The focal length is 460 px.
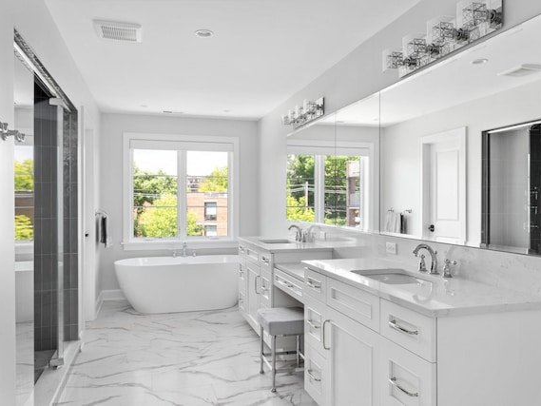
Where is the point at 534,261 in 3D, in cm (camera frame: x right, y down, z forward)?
(111, 25, 191)

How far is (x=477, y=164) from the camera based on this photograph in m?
2.21

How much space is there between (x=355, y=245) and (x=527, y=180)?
1700mm

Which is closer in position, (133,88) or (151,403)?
(151,403)

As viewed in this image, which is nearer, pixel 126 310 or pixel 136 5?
pixel 136 5

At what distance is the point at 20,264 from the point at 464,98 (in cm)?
238

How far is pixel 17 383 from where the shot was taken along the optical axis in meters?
2.15

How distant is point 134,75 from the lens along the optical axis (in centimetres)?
425

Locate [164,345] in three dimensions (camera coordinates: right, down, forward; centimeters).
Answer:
(-98, 132, 421)

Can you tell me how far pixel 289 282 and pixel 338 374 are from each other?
1.03 meters

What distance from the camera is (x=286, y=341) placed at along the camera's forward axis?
3.69 meters

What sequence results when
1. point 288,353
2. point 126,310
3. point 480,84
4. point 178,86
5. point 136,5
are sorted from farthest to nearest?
point 126,310 > point 178,86 > point 288,353 > point 136,5 > point 480,84

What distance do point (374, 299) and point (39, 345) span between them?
91.0 inches

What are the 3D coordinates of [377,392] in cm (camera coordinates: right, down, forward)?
(48, 85, 204)

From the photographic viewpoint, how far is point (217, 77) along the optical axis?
4279mm

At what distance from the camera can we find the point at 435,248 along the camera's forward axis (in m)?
2.55

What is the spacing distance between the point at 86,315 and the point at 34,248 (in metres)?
2.54

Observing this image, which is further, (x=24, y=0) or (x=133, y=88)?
(x=133, y=88)

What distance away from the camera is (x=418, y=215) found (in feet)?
8.88

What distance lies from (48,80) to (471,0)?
2.51 meters

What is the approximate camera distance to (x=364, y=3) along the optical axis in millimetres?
2694

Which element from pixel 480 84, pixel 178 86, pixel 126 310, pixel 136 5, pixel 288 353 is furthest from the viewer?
pixel 126 310

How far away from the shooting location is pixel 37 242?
2.86m
